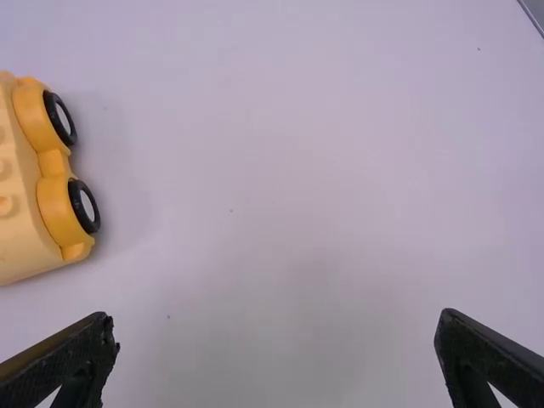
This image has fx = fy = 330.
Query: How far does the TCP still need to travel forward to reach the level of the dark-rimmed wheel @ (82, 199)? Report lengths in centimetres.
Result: 6.3
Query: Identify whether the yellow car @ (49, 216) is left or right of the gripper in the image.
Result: left
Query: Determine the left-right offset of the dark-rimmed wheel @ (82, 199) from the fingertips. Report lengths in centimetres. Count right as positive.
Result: -8.5
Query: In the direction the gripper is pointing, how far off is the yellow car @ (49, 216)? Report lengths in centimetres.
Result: 5.0
